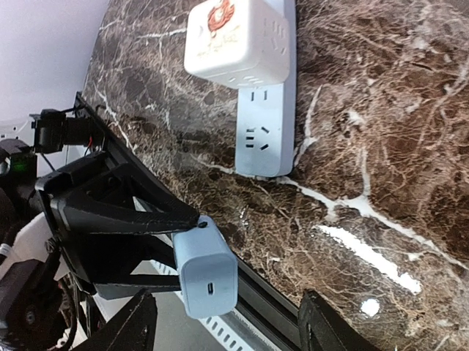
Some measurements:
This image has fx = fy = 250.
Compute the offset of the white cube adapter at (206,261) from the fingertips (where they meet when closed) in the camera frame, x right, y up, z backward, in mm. (-10, 14, -13)
